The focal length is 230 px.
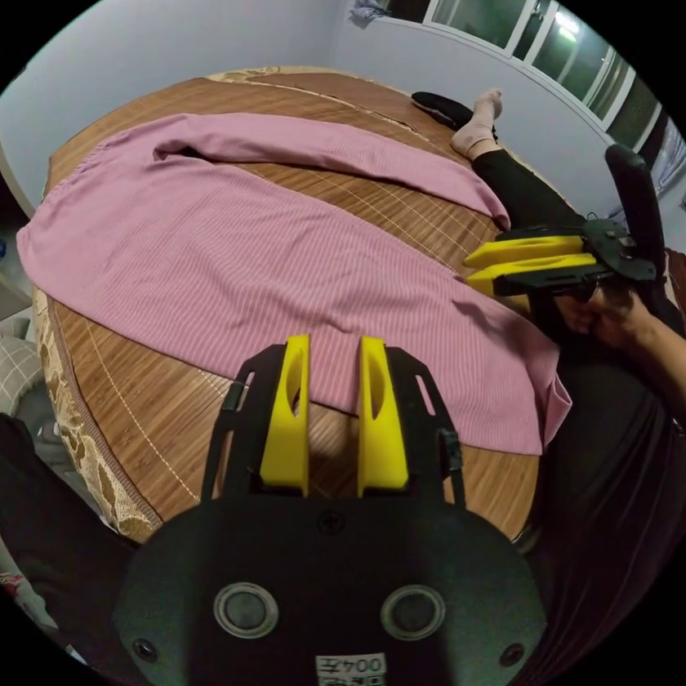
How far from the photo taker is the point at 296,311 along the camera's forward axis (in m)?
0.199

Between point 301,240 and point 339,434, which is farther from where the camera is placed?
point 301,240

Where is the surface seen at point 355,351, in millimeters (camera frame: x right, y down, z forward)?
(11, 7, 201)

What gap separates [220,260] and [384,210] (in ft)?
0.764

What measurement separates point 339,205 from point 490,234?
0.289 metres

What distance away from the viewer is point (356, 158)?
0.331 meters

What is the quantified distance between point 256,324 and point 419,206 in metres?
0.314

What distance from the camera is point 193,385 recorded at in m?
0.166

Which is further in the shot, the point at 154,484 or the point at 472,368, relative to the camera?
the point at 472,368

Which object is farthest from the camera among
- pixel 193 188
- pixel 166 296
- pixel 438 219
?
pixel 438 219

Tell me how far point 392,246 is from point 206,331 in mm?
225

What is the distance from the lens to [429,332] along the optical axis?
0.229 metres

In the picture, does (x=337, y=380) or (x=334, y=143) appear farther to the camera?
(x=334, y=143)

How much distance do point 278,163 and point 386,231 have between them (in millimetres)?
215

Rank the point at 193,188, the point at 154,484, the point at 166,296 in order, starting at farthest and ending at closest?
the point at 193,188 > the point at 166,296 > the point at 154,484

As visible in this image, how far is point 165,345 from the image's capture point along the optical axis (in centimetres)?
16.7

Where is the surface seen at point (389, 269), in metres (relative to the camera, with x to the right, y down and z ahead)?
(0.051, -0.080, 0.244)

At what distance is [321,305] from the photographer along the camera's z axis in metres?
0.203

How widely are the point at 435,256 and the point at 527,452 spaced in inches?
11.24

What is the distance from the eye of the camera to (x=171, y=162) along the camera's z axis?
0.234 m

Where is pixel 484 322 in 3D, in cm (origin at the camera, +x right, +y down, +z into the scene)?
(17.5, -2.6, 25.4)

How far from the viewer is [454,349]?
229mm

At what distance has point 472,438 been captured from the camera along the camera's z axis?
0.204m
